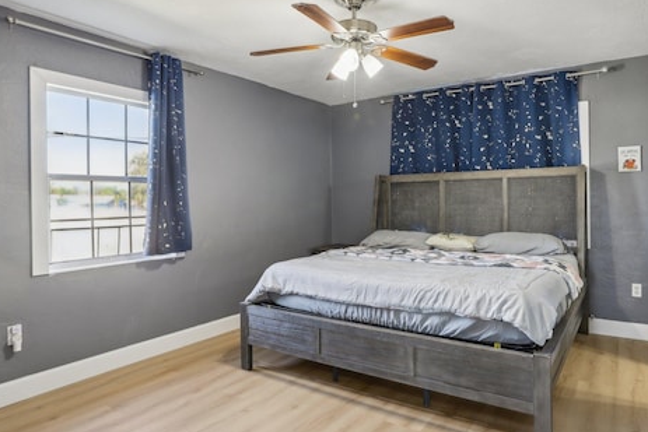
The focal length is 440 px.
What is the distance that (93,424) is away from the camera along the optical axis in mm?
2643

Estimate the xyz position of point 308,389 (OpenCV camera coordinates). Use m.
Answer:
(-0.09, 1.14, 2.95)

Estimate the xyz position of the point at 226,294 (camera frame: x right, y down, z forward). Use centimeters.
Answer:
(-91, 74, 432)

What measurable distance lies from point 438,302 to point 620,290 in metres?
2.32

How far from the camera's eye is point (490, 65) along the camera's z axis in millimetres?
3811

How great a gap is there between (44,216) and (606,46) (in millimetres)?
4338

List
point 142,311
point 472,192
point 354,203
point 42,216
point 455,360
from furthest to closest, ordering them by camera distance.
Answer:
point 354,203
point 472,192
point 142,311
point 42,216
point 455,360

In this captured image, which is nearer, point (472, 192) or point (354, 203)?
point (472, 192)

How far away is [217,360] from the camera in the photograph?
3566 mm

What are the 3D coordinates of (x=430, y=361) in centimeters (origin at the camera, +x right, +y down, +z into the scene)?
(60, 82, 245)

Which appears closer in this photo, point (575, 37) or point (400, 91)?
point (575, 37)

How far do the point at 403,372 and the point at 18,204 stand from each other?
2633 millimetres

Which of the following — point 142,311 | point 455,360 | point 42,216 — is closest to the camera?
point 455,360

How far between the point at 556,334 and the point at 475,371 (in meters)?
0.53

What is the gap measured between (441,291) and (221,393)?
1.59 m

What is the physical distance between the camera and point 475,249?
12.9 feet

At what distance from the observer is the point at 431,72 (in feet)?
13.3

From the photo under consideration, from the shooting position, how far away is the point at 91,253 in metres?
3.63

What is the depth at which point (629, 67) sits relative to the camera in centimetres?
354

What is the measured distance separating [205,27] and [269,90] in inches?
60.9

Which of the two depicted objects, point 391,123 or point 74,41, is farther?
point 391,123

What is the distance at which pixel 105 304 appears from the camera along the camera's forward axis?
3.44 metres

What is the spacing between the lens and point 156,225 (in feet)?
11.9
